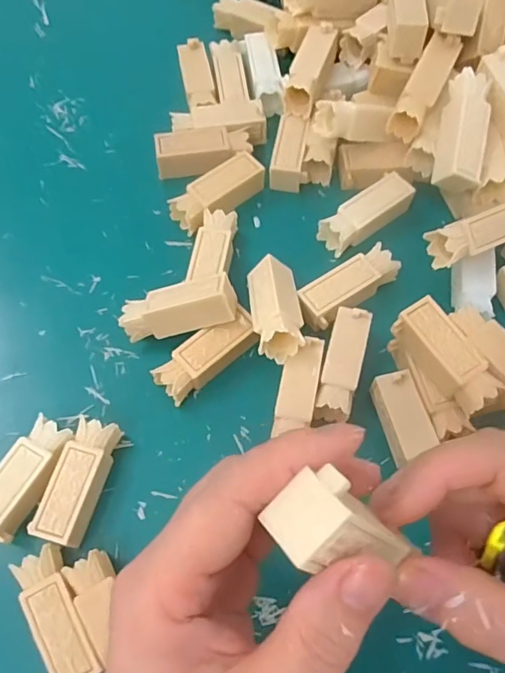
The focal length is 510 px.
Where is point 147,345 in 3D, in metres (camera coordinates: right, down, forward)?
(-0.060, 0.006, 0.296)

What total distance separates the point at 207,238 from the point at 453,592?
0.226 metres

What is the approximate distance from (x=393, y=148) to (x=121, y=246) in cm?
17.9

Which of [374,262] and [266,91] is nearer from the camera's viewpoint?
[374,262]

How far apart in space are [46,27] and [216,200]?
227 millimetres

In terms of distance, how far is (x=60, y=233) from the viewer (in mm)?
332

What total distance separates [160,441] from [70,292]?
0.108 meters

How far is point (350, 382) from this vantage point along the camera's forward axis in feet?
0.866

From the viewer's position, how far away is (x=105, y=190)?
349mm

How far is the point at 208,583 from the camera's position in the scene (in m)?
0.131

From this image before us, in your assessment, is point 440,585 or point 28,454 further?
point 28,454

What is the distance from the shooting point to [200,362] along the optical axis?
27.0cm

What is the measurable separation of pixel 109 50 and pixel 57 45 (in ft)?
0.129

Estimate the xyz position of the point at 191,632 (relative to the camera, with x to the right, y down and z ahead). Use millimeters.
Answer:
(-16, 78, 127)

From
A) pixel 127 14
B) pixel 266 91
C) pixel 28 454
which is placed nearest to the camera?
pixel 28 454

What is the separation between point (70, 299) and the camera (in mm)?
308

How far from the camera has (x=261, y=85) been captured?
36.4 centimetres

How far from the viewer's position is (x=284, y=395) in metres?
0.262

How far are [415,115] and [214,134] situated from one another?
4.87 inches

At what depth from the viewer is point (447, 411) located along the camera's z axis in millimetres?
256

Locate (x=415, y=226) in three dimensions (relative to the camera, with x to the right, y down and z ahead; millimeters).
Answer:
(105, -70, 334)

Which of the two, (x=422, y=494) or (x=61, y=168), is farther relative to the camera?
(x=61, y=168)

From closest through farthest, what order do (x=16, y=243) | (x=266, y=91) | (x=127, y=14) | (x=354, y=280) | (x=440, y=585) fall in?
(x=440, y=585), (x=354, y=280), (x=16, y=243), (x=266, y=91), (x=127, y=14)
